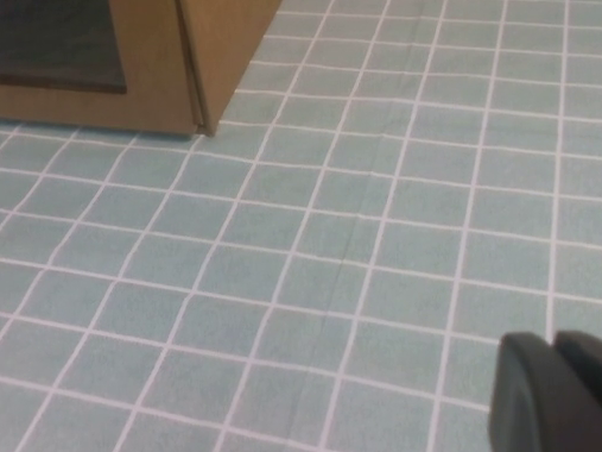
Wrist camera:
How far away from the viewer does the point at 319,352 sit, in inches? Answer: 15.4
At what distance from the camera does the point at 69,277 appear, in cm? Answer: 44.5
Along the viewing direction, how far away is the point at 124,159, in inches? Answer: 21.0
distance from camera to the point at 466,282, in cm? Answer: 42.2
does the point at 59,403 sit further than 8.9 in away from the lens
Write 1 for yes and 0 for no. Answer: 1
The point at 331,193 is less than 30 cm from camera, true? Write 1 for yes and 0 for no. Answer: 0
